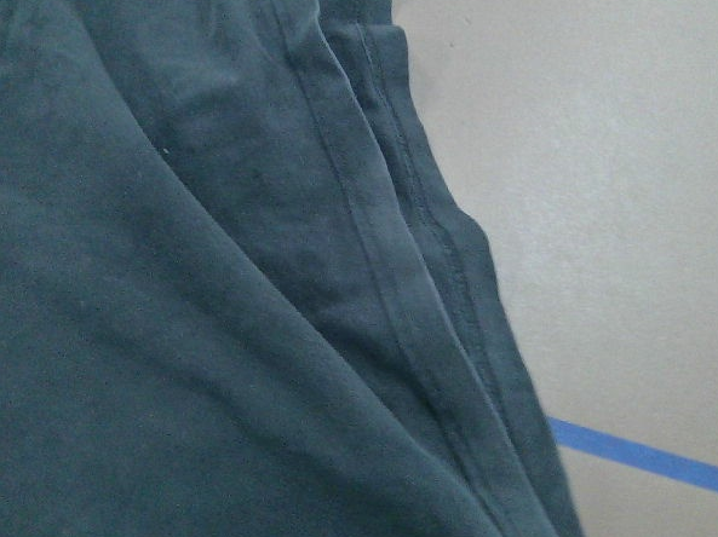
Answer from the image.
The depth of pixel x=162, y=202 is 23.4 centimeters.
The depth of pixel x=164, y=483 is 20.1 centimeters.
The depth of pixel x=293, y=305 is 23.0 centimeters.
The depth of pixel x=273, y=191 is 25.3 centimeters.
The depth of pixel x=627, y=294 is 25.4 centimeters.
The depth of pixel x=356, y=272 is 23.6 centimeters.
